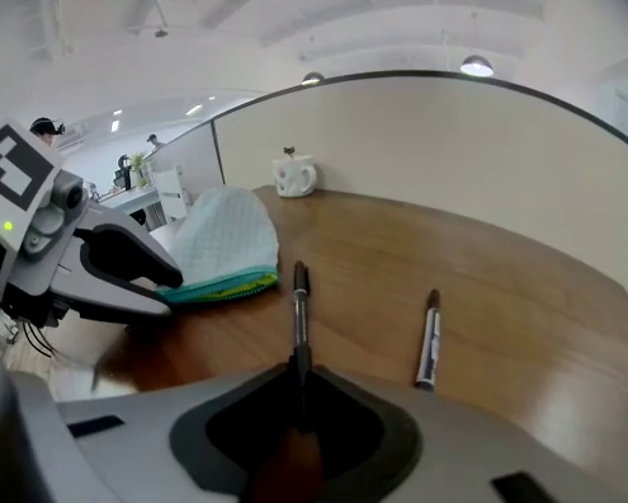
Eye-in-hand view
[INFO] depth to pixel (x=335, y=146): 42.5 cm
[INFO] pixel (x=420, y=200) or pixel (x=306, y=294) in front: pixel (x=306, y=294)
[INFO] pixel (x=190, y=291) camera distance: 15.4 cm
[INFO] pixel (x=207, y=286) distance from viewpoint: 15.8 cm
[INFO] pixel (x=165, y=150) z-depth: 96.4 cm
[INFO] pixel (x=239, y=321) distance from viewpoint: 14.6 cm
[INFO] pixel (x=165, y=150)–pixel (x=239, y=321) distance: 139.1 cm
